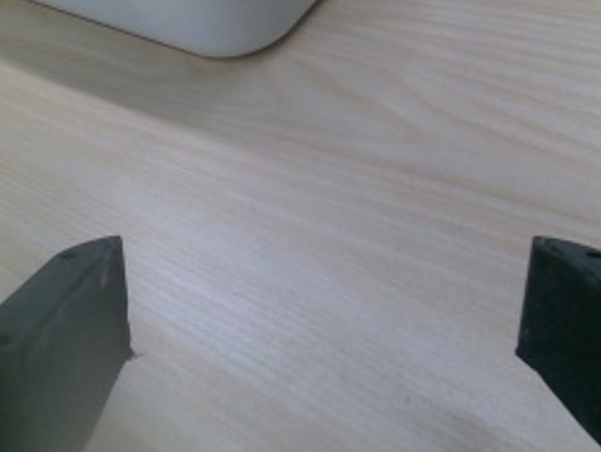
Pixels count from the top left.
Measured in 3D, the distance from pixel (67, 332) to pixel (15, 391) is 1.2 centimetres.
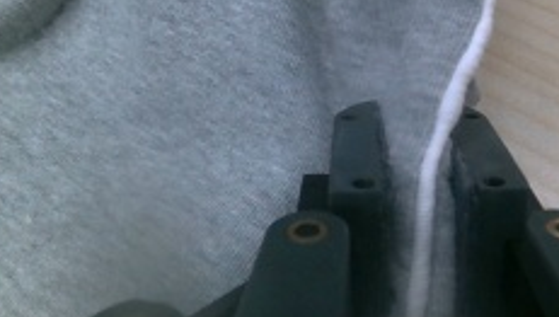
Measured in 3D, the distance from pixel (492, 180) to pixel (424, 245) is 1.5 centimetres.
